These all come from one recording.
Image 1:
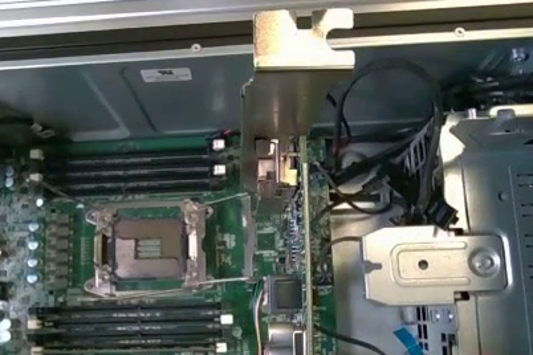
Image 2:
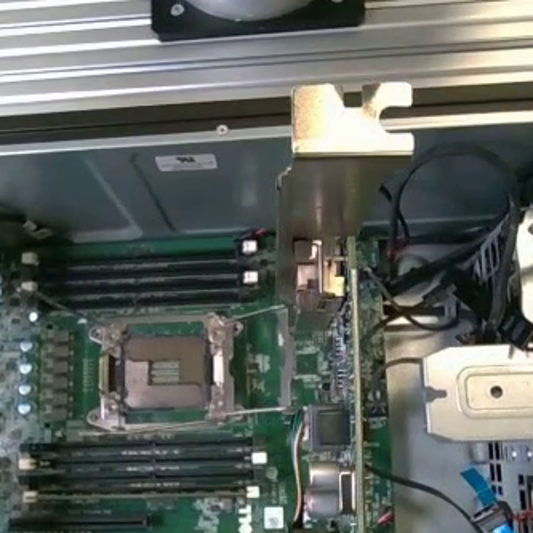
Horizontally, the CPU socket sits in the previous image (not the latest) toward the left.
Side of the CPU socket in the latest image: left.
